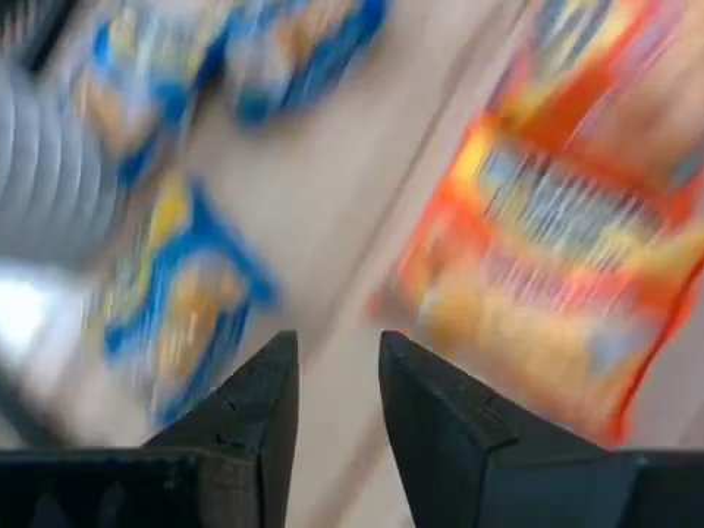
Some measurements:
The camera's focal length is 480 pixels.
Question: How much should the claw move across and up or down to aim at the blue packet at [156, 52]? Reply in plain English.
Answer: Pointing the fingers straight at the blue packet at [156, 52] calls for a shift of 0.113m to the left and 0.086m up.

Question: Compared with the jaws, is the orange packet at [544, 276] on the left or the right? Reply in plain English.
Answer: To bring the tool in line with the orange packet at [544, 276], nudge it right.

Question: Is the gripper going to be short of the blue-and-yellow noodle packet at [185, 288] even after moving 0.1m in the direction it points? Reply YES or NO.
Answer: YES

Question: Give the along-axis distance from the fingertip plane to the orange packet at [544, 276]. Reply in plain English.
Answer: Projected onto the approach axis, the distance from the fingertips to the orange packet at [544, 276] comes to 0.125m.

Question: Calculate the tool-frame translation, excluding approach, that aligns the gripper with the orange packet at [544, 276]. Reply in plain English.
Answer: The in-plane displacement from the gripper axis to the orange packet at [544, 276] amounts to 0.114m to the right and 0.029m down.

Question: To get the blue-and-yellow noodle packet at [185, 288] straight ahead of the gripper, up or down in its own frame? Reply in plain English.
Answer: For pointing at the blue-and-yellow noodle packet at [185, 288], the required vertical shift in the end effector's frame is down.

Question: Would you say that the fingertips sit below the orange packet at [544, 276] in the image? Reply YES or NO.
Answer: YES.

